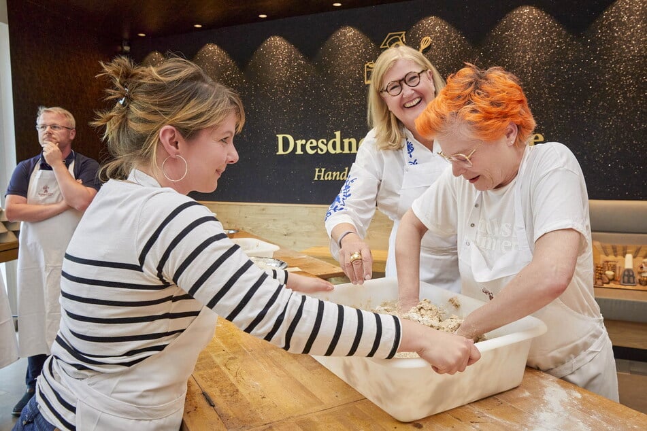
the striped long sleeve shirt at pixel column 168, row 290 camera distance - 1.30 m
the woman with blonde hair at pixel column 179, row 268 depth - 1.23 m
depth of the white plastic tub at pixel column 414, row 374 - 1.29 m
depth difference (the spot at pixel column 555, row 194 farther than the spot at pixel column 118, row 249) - 0.22 m
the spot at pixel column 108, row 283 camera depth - 1.27 m
